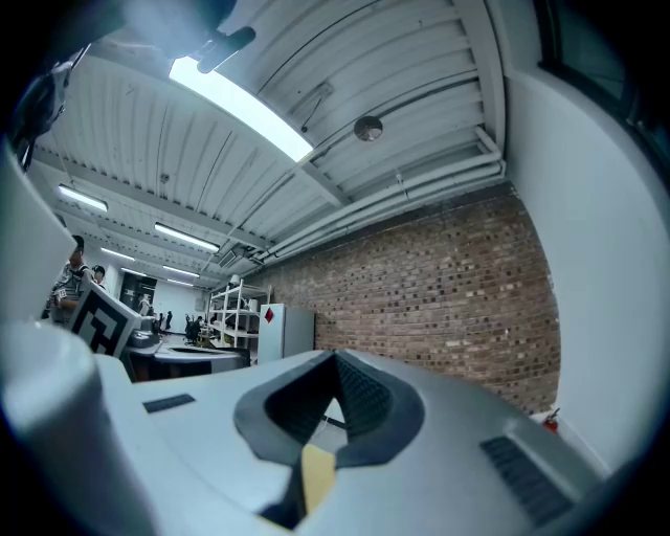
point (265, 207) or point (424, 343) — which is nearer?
point (424, 343)

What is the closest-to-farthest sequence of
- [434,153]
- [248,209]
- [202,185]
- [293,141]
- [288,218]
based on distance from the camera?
[293,141], [434,153], [202,185], [248,209], [288,218]

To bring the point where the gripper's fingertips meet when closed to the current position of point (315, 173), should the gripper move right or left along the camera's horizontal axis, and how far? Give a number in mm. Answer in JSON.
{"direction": "left", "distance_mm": 208}

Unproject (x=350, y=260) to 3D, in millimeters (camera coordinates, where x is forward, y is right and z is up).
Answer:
(1937, 165, 111)

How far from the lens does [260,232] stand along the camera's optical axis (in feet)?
8.453

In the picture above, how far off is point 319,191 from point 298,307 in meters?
1.622

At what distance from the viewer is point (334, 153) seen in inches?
51.65

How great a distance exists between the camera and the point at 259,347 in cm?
167.0

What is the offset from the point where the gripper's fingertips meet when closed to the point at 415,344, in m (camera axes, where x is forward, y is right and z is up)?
(1.140, 0.707, -0.627)

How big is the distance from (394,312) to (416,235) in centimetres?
81.9

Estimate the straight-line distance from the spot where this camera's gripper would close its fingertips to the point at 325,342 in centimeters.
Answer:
193.4

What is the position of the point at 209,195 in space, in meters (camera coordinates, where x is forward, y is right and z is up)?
(1.625, -1.669, 0.972)

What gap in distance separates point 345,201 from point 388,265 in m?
0.922

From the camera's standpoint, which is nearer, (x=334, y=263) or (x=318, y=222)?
(x=318, y=222)

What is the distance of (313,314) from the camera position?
1.987 m

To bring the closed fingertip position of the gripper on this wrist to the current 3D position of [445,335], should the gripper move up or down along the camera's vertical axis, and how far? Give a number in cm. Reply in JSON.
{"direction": "down", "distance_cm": 50.8}

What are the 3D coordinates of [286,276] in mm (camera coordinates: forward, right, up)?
(2675, -884, -137)

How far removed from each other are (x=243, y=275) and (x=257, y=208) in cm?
265.1

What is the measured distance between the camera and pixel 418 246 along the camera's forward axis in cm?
146.5

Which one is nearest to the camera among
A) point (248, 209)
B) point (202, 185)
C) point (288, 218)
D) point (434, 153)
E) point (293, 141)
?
point (293, 141)

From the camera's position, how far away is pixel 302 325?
177.5 cm

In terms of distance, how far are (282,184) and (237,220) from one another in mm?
1104

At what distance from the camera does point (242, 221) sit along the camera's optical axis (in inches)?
84.23

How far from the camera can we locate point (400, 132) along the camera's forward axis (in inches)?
42.20

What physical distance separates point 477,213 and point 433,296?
91.9 cm

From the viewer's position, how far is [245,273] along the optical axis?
3.864 metres

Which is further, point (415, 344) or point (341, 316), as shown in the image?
point (341, 316)
